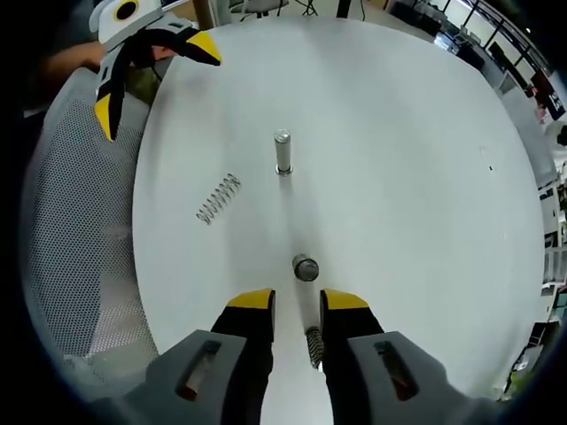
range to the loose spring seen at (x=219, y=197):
176 mm
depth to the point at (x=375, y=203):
178 mm
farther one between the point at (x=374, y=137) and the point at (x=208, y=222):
the point at (x=374, y=137)
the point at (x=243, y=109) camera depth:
202 mm
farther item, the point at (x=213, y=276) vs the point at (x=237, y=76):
the point at (x=237, y=76)
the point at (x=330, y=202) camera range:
177 mm
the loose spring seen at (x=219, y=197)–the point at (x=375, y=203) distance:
157 mm
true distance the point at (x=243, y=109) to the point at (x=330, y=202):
153 mm
